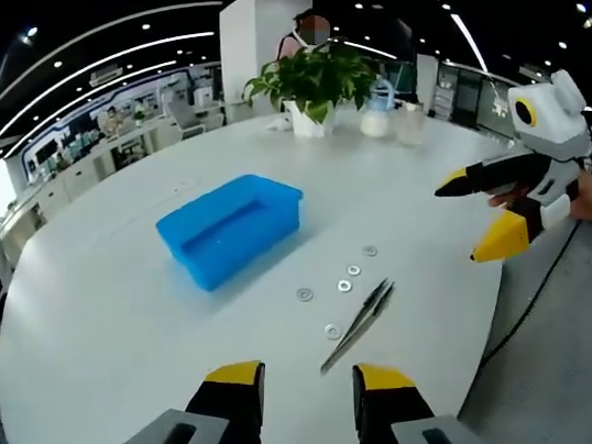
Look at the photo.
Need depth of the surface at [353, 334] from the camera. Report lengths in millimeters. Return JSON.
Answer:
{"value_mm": 191}
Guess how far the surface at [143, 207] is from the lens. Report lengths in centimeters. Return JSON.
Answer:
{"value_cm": 43.6}
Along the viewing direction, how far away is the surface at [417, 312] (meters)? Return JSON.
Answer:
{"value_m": 0.202}
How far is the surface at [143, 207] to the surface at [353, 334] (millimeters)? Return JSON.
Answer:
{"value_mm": 483}
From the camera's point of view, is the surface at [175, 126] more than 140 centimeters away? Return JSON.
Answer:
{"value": true}
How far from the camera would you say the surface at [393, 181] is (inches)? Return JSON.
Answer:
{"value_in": 17.4}
